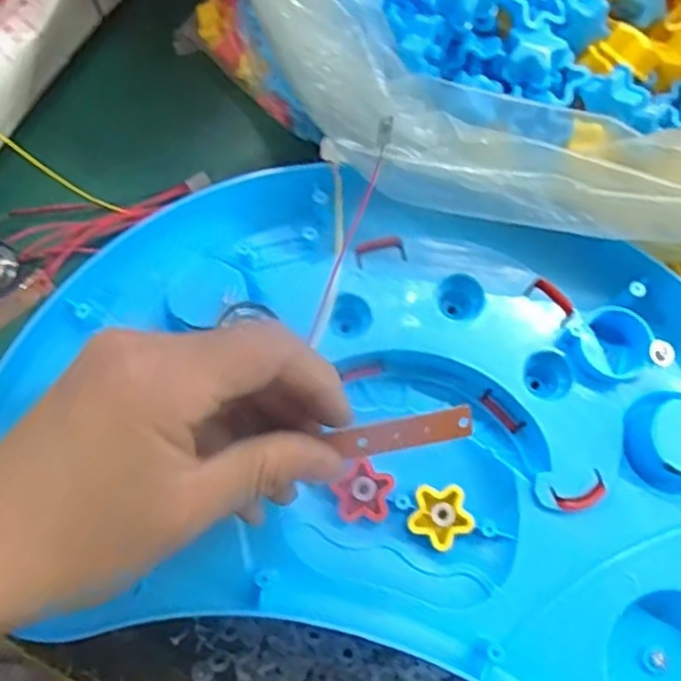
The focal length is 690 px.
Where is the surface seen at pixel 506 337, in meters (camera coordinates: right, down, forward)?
(0.074, -0.001, 0.306)

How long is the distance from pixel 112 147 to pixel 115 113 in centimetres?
1.8

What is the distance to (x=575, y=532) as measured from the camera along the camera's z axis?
284mm

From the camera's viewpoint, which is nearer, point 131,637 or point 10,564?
point 10,564

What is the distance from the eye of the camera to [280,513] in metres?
0.285

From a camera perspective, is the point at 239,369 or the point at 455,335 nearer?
the point at 239,369

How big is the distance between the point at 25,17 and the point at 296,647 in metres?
0.307

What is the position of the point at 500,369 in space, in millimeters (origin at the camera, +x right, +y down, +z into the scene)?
(70, 13, 303)

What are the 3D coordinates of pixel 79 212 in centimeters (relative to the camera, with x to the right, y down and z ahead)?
(-13.0, -6.4, 34.4)

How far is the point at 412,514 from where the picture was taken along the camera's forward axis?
294mm

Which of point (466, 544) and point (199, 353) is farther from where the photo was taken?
point (466, 544)

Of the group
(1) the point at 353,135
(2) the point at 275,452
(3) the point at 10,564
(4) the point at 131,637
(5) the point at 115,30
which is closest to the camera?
(3) the point at 10,564

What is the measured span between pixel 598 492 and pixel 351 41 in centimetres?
20.4

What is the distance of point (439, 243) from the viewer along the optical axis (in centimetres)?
31.7

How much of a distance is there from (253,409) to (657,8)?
0.778 ft

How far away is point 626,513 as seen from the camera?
28.8 cm

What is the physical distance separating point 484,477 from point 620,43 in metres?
0.190

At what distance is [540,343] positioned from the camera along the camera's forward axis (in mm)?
305

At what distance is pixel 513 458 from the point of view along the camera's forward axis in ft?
0.998

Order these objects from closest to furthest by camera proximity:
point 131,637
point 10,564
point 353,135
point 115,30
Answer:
point 10,564, point 353,135, point 131,637, point 115,30

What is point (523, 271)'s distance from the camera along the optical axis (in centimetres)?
31.3

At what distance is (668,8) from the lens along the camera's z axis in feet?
0.978

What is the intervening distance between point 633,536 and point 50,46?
347 millimetres
